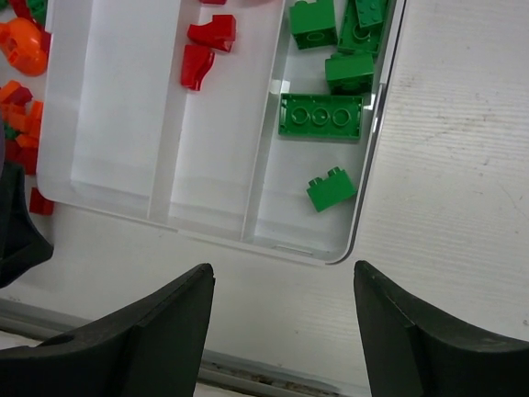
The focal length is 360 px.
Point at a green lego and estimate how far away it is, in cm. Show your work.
Position in the image: (327, 192)
Opposite edges: (311, 198), (349, 179)
Span in pixels = sqrt((349 - 311)^2 + (198 - 179)^2) = 42 px
True span: about 3.1 cm
Distance = focal length * true span / span in pixels = 360 * 3.1 / 42 = 26.6 cm
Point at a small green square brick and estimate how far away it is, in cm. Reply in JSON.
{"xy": [370, 16], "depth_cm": 25.5}
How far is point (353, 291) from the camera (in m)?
0.30
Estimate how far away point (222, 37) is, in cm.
27.7
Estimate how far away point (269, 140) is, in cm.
29.7
